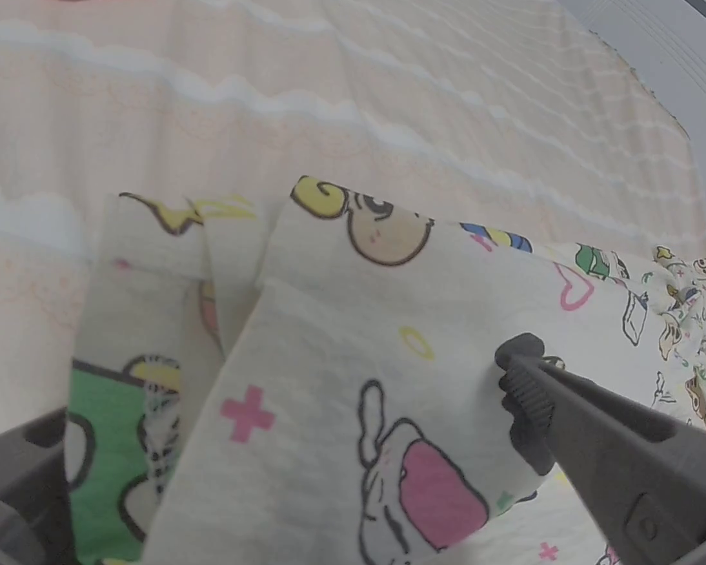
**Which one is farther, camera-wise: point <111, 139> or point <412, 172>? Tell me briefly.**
I'd go with point <412, 172>.

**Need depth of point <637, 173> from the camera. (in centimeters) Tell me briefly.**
About 39.4 centimetres.

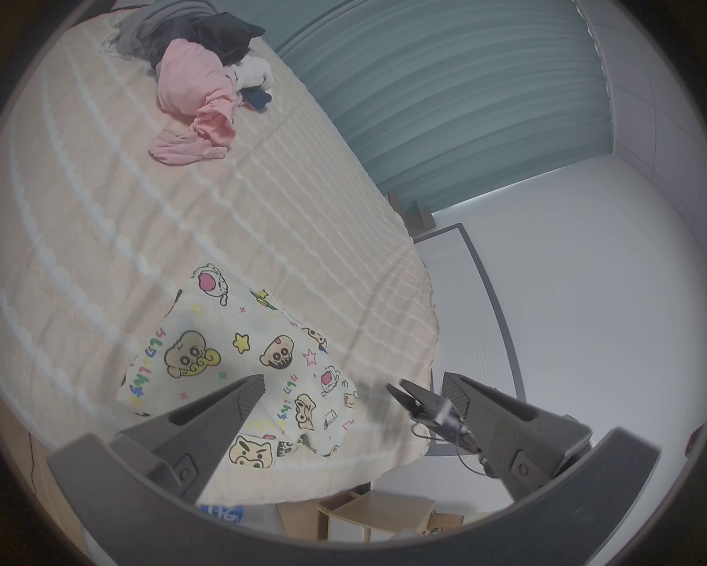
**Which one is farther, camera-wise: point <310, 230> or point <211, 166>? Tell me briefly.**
I'd go with point <310, 230>.

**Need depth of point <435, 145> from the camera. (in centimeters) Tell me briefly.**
About 117.3 centimetres.

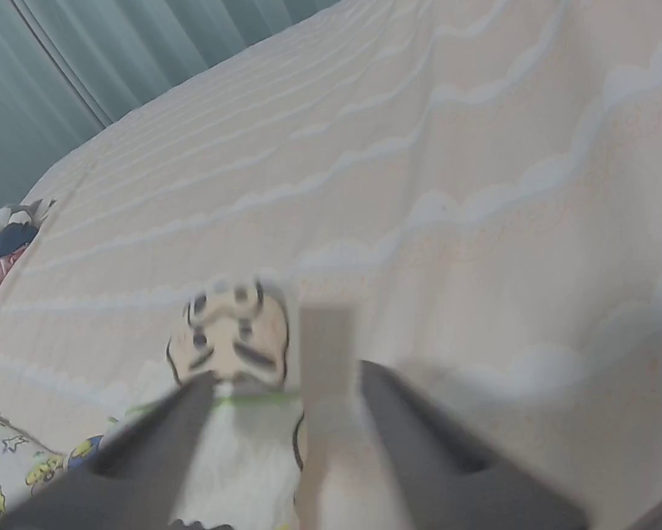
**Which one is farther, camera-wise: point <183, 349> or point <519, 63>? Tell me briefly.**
I'd go with point <519, 63>.

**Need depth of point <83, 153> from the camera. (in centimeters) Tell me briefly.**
About 86.9 centimetres.

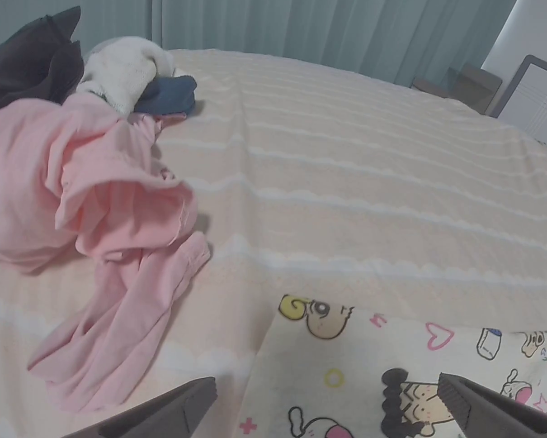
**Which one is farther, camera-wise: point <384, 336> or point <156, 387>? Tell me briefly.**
I'd go with point <384, 336>.

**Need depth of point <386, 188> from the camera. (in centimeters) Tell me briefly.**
About 25.4 centimetres.

